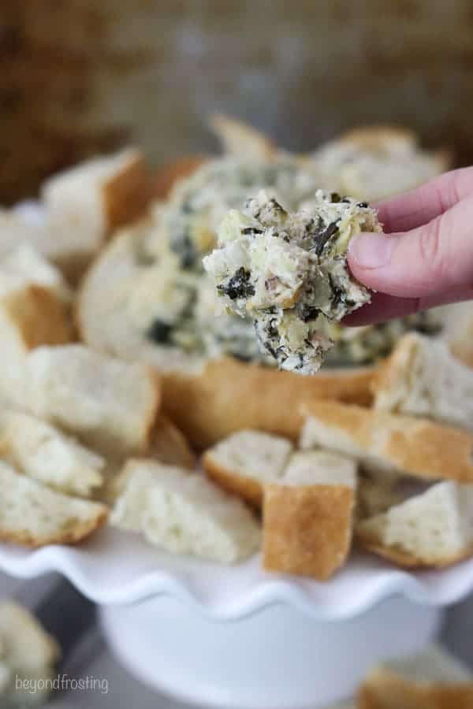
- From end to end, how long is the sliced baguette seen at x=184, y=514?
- Around 0.055 metres
